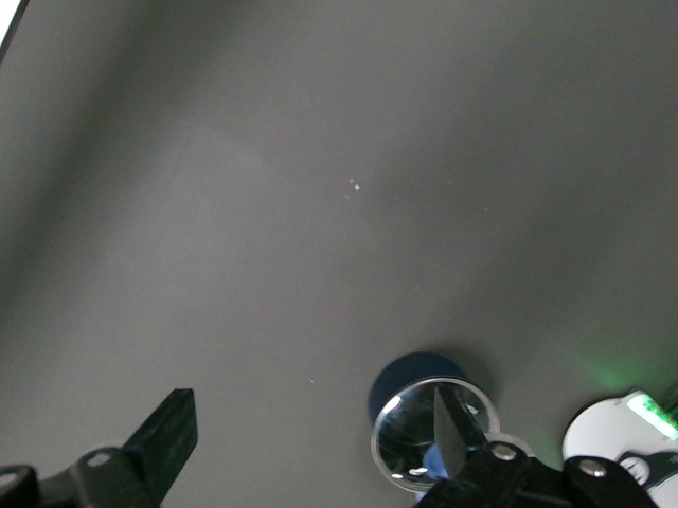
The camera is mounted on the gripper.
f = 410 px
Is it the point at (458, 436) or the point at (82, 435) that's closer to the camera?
The point at (458, 436)
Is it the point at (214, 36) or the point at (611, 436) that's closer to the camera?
The point at (214, 36)
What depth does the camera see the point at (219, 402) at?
About 59.7 centimeters
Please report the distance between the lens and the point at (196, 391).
About 59.0 centimeters
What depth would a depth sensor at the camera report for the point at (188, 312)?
About 56.5 centimeters
